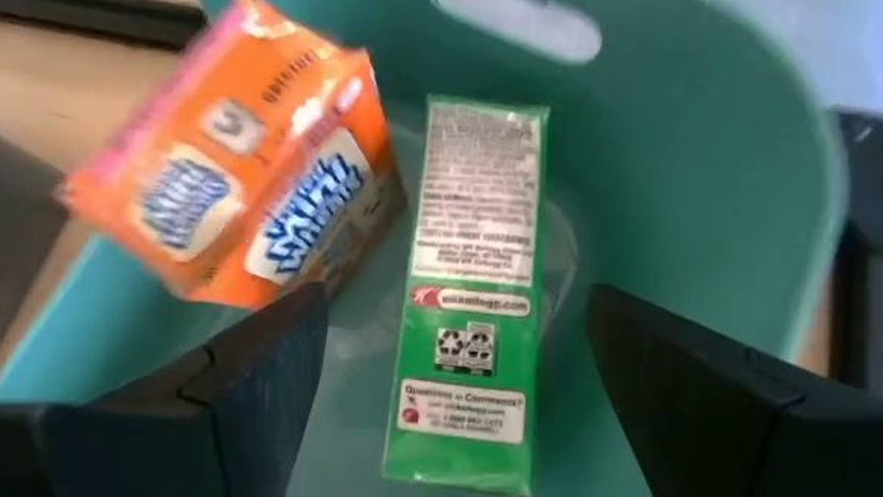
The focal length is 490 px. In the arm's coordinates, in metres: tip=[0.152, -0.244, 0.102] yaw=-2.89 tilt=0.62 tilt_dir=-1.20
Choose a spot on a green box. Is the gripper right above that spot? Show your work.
Green box: pixel (473, 285)
Going straight down, the gripper lands at: (462, 316)
Gap right in the picture ≈ 0.003 m
Gap up in the picture ≈ 0.008 m
Picture right, in the arm's axes = (cos(yaw), sin(yaw)) = (cos(-2.89), sin(-2.89)) = (-0.969, -0.249)
Picture up, in the arm's axes = (-sin(yaw), cos(yaw)) = (0.249, -0.969)
Move = gap right × picture right + gap up × picture up = 0.003 × (-0.969, -0.249) + 0.008 × (0.249, -0.969) = (-0.001, -0.008) m
Goal = tip + move = (0.152, -0.244) + (-0.001, -0.008) = (0.151, -0.252) m
Length of the move = √((-0.001)² + (-0.008)²) = 0.008 m
Lined up (within 0.02 m)? 0.008 < 0.02, so yes
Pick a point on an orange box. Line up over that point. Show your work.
Orange box: pixel (237, 179)
Going straight down, the gripper lands at: (462, 316)
Gap right in the picture ≈ -0.051 m
Gap up in the picture ≈ 0.028 m
Picture right, in the arm's axes = (cos(yaw), sin(yaw)) = (cos(-2.89), sin(-2.89)) = (-0.969, -0.249)
Picture up, in the arm's axes = (-sin(yaw), cos(yaw)) = (0.249, -0.969)
Move = gap right × picture right + gap up × picture up = -0.051 × (-0.969, -0.249) + 0.028 × (0.249, -0.969) = (0.056, -0.014) m
Goal = tip + move = (0.152, -0.244) + (0.056, -0.014) = (0.208, -0.258) m
Length of the move = √(0.056² + (-0.014)²) = 0.058 m
Already lined up (within 0.02 m)? 0.058 ≥ 0.02, so no
